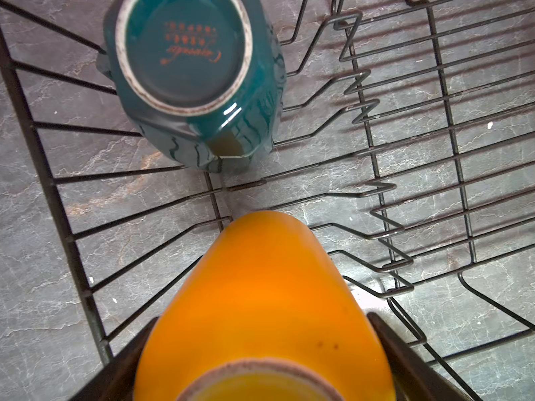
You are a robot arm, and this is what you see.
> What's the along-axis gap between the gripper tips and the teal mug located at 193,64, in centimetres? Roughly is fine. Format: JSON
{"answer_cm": 3}
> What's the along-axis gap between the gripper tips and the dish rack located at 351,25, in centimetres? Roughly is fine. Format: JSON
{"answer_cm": 20}
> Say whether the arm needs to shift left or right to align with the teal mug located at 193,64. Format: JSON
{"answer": "left"}
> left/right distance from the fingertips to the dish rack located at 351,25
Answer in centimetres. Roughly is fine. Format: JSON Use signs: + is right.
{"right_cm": 8}
